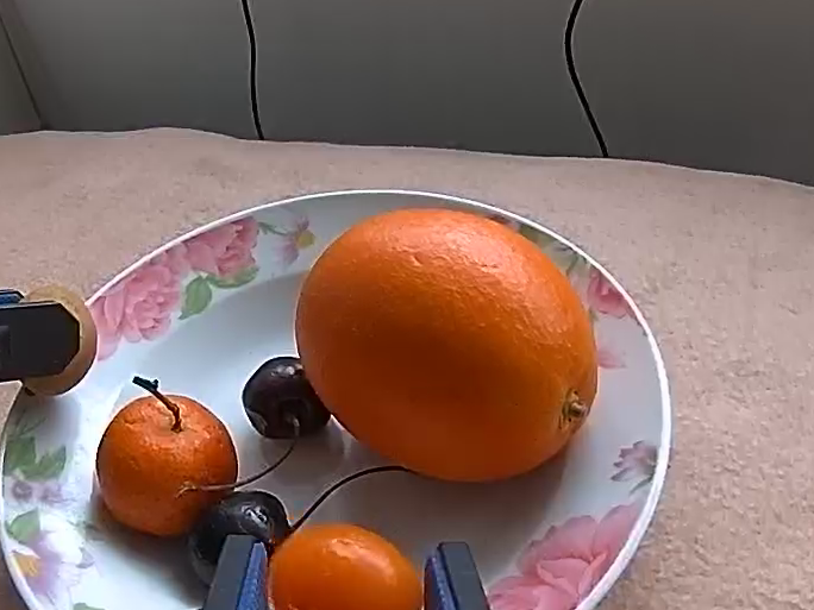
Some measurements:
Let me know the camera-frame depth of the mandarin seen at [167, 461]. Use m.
0.174 m

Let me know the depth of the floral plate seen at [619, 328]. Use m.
0.185 m

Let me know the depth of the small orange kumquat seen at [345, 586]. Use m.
0.119 m

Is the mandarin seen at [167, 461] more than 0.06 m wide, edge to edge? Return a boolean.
false

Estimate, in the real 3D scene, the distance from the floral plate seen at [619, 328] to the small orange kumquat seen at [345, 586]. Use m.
0.110 m

